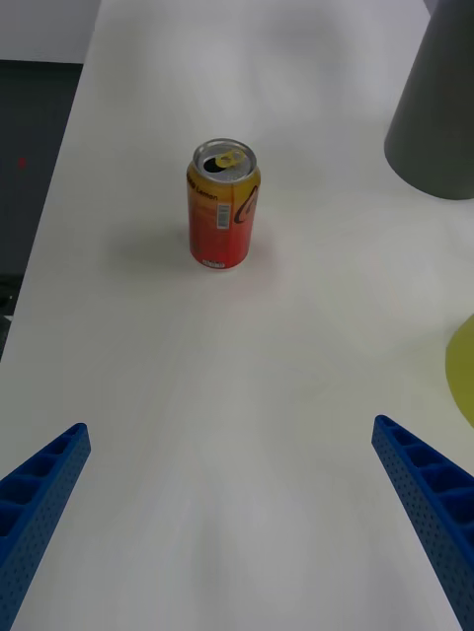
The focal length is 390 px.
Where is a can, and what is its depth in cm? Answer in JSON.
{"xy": [222, 184], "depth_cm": 31.8}
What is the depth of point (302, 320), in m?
0.400
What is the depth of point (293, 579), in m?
0.291
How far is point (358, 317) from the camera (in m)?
0.409
